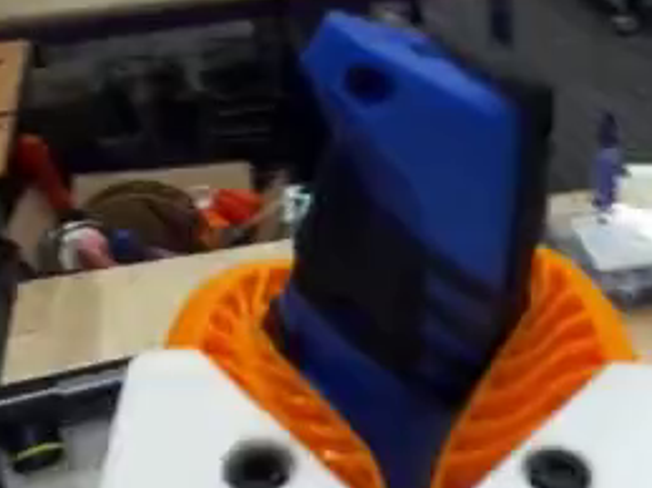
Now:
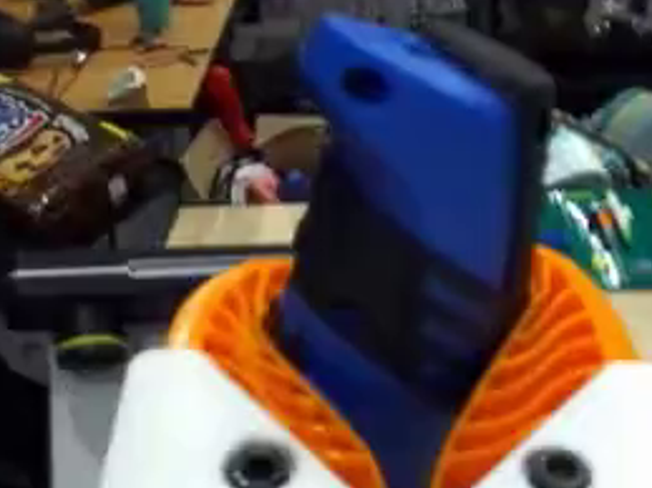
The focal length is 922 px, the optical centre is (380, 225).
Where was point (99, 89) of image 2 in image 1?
out of view
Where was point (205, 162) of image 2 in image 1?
[30, 231]
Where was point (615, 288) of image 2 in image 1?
hidden
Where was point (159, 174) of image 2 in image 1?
out of view
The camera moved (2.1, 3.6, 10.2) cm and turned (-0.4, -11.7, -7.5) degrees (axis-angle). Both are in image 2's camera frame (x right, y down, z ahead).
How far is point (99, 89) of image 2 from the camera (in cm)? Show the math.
Same point in image 1: out of view, so can't triangulate
Depth ≈ 146.9 cm
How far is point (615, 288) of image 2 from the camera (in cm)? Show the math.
Same point in image 1: hidden, so can't triangulate
Depth ≈ 78.0 cm
